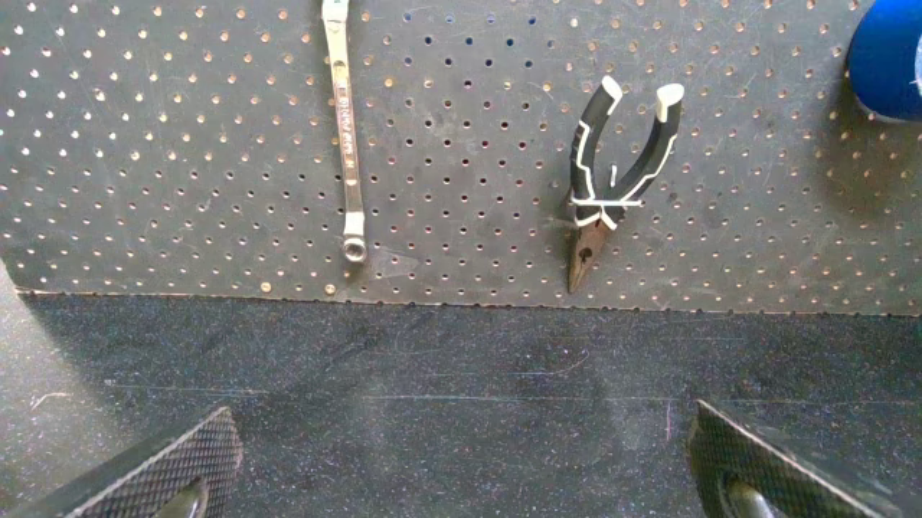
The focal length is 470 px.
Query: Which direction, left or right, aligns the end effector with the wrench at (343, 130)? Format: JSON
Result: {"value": "left"}
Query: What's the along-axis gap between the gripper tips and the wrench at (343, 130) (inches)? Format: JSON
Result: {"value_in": 9}
